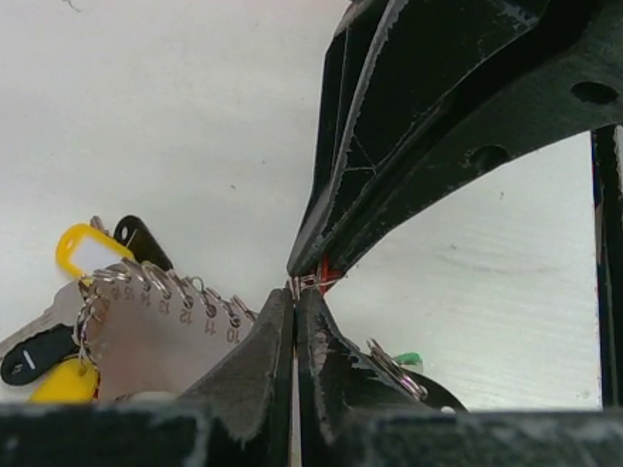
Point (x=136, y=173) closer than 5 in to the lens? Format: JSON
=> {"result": false}
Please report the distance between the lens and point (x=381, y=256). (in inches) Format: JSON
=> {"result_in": 9.8}
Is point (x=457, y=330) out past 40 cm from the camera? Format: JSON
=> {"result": false}
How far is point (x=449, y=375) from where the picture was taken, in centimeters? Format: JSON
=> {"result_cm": 22.2}
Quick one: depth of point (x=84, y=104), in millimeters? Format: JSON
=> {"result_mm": 291}
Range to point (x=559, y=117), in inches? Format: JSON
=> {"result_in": 4.1}
